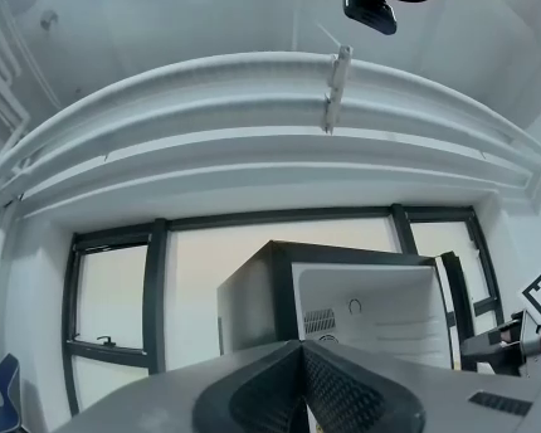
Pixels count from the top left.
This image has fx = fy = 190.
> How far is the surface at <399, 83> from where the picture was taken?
The depth is 66.6 centimeters.
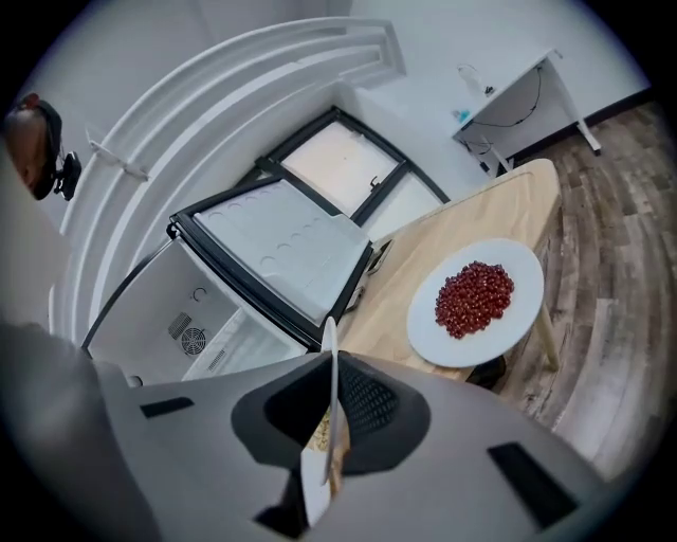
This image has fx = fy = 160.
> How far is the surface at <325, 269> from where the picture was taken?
The depth is 38.4 centimeters.
